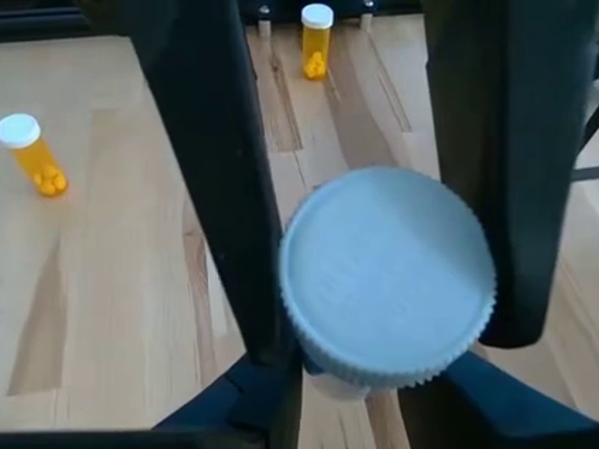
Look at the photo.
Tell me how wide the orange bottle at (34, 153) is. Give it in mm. Something like 25 millimetres.
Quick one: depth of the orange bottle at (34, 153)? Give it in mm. 315 millimetres.
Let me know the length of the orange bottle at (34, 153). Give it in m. About 0.064 metres.
